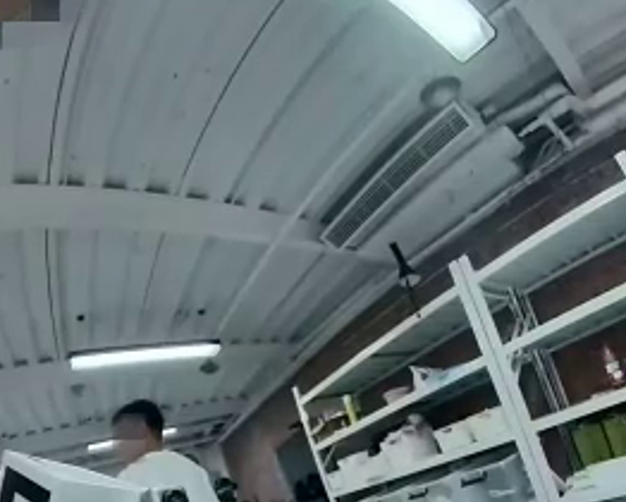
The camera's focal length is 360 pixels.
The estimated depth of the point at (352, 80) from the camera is 1.99 m.
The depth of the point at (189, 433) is 5.41 m.
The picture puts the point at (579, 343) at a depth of 1.71 m.
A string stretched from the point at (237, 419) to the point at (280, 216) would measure 4.06 m.
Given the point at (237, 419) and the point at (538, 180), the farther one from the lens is the point at (237, 419).
